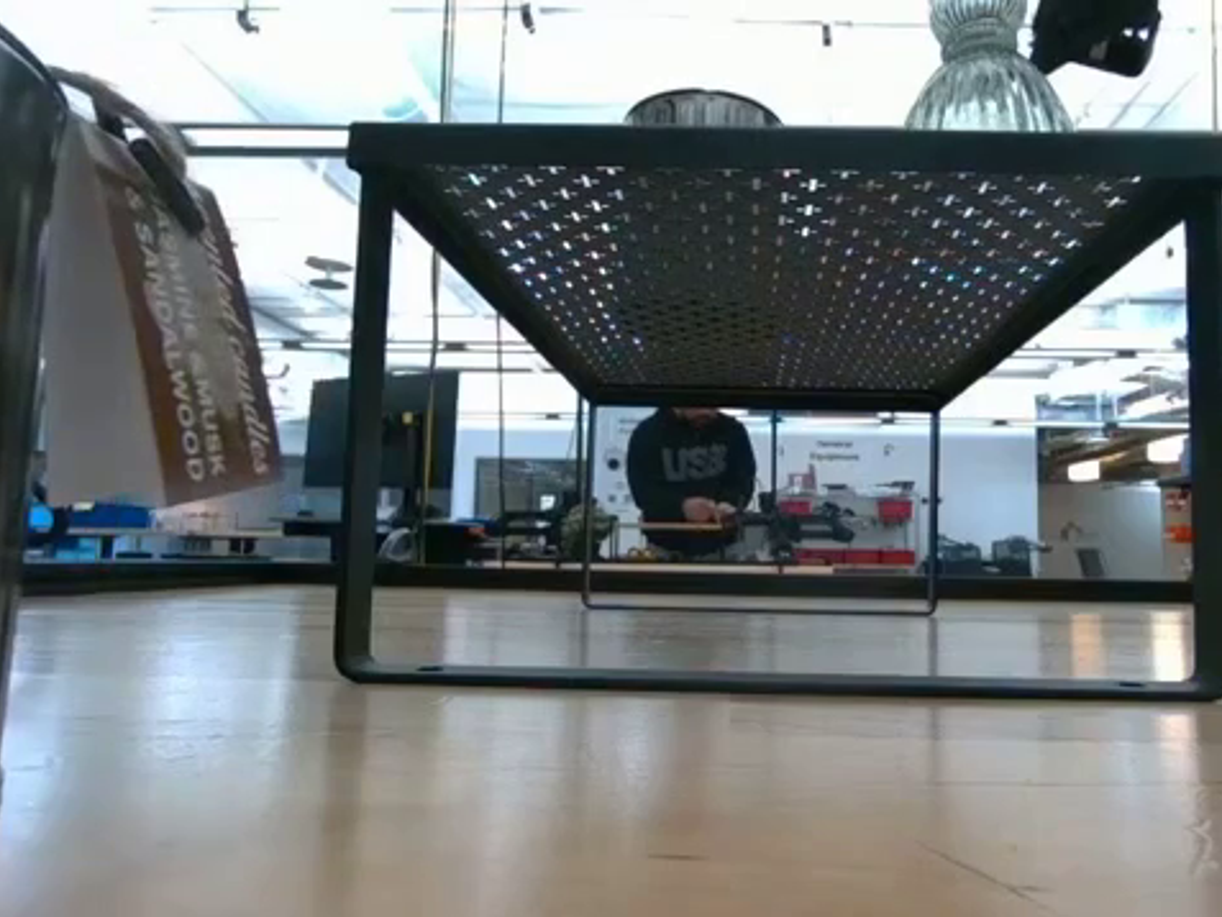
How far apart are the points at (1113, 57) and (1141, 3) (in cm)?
6.9
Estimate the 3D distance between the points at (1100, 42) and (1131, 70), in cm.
2.4
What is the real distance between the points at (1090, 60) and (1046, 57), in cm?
10.4
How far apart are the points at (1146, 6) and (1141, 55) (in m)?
0.044
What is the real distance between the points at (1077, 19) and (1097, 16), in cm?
0.9
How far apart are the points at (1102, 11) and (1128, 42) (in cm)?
8.8
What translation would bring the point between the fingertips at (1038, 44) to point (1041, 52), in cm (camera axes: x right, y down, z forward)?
0.4, -0.1, 0.9
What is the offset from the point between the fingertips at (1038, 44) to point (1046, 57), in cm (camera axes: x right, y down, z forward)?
0.6, 0.3, 0.7
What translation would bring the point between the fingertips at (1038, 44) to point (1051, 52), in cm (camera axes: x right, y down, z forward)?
0.9, 0.0, 0.7
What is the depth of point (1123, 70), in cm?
47.5
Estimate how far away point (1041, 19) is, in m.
0.382
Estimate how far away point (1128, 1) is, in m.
0.404
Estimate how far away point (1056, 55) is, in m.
0.400
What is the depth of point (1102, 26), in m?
0.407
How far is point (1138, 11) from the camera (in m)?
0.417
